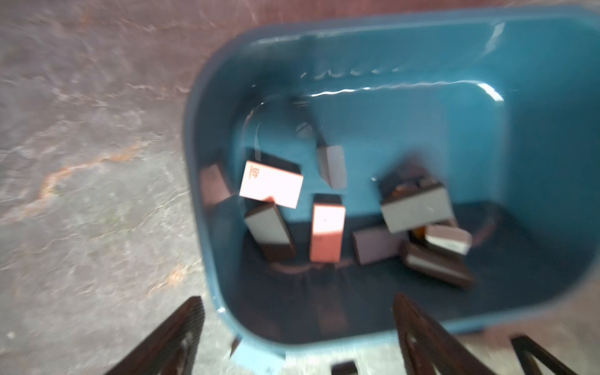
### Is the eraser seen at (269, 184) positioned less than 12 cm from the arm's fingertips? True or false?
true

